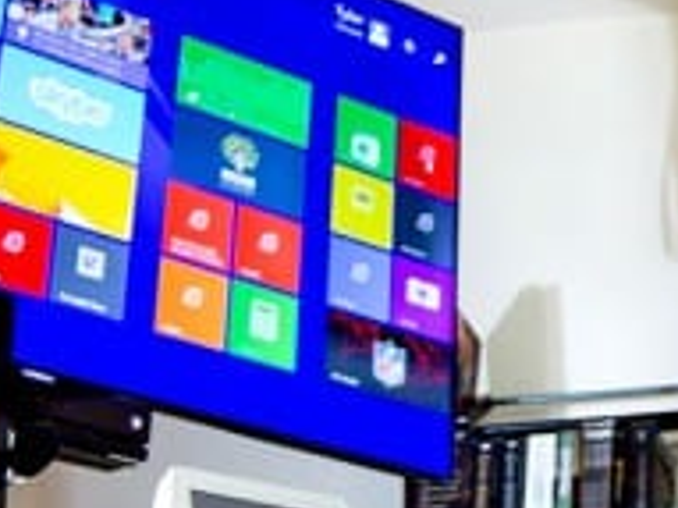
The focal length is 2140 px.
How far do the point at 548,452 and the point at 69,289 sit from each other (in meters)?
1.04

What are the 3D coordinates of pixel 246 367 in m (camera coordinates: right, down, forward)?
(-0.13, 0.16, 2.99)

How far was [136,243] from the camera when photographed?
2.94 m

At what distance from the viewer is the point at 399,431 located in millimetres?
3135

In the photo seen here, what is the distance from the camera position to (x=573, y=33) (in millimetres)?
4200

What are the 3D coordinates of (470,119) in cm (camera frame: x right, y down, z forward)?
(26, -26, 421)

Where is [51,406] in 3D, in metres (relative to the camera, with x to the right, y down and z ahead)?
(-0.37, 0.20, 2.85)

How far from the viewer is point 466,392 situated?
3.73m

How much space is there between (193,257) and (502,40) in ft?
4.68

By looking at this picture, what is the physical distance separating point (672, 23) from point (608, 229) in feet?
1.46

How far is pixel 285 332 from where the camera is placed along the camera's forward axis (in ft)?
10.0

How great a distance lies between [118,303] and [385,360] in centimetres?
46

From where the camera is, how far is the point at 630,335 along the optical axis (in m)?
3.91

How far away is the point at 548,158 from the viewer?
13.5 feet

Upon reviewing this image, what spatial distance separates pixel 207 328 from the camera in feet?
9.75

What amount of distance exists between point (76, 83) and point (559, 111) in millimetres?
1420

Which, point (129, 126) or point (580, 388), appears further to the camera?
point (580, 388)

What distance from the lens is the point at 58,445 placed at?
114 inches

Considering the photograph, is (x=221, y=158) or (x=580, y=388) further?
(x=580, y=388)

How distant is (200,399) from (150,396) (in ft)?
0.24
